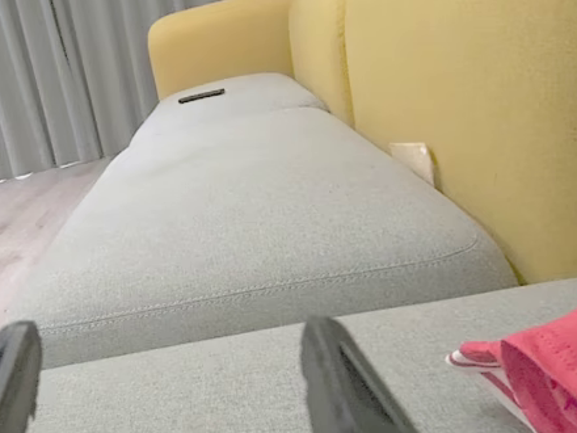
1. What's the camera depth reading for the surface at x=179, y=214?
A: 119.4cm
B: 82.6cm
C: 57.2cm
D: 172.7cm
B: 82.6cm
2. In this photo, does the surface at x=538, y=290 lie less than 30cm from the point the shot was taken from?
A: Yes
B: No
B: No
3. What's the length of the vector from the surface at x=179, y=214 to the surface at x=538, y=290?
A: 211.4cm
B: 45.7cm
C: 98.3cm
B: 45.7cm
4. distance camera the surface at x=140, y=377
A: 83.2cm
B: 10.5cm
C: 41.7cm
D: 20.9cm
C: 41.7cm
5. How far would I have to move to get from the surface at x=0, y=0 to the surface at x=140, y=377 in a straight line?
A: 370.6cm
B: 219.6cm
A: 370.6cm
